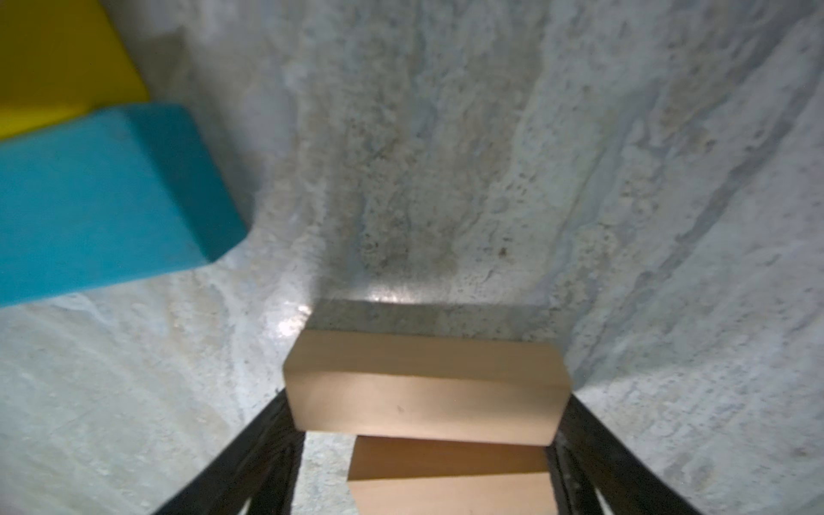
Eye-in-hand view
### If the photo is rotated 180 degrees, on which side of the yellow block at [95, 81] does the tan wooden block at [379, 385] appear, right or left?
left

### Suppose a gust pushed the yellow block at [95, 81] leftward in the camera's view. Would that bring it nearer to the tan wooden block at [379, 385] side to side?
no

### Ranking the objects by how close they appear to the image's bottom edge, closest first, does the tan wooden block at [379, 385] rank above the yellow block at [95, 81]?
yes

